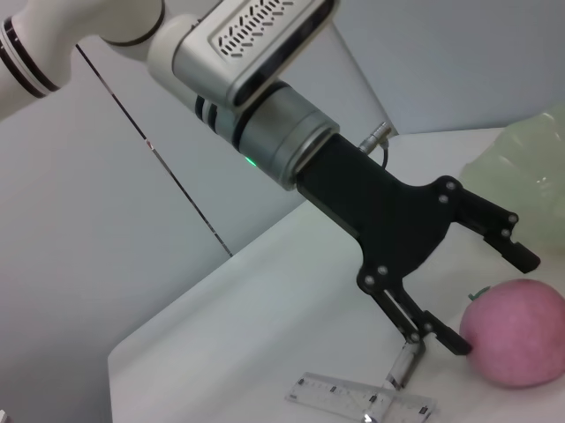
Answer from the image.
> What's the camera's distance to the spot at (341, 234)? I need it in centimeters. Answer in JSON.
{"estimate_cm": 69.3}
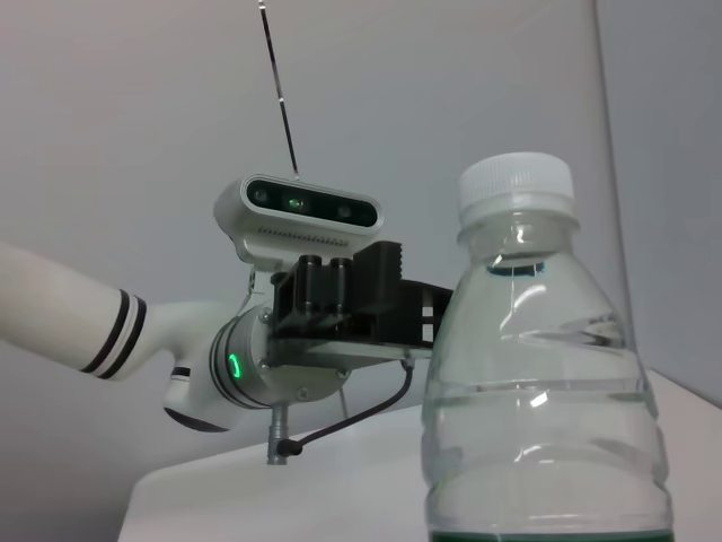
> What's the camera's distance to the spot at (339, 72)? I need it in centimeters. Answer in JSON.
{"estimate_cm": 73.3}
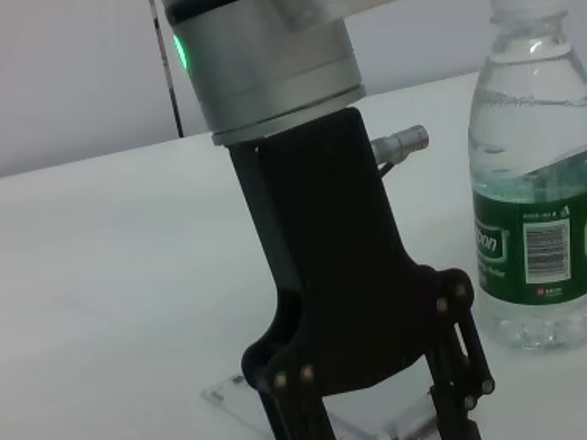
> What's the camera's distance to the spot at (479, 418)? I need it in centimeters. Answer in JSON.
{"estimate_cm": 41.3}
